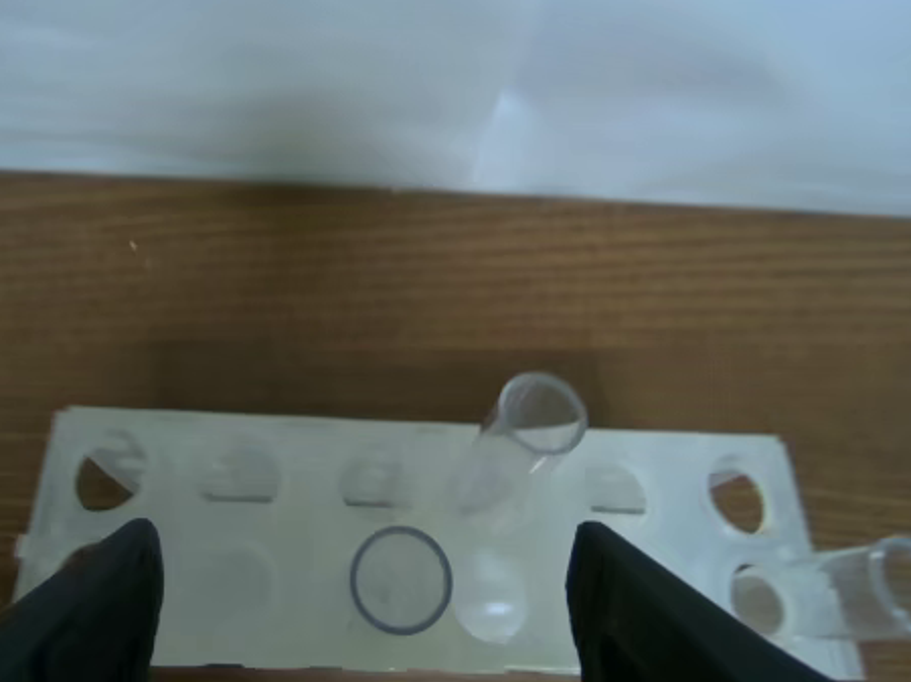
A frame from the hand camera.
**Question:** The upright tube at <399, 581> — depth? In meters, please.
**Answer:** Measured from the camera, the upright tube at <399, 581> is 0.146 m away.

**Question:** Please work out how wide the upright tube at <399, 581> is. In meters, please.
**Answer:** For the upright tube at <399, 581>, the width is 0.023 m.

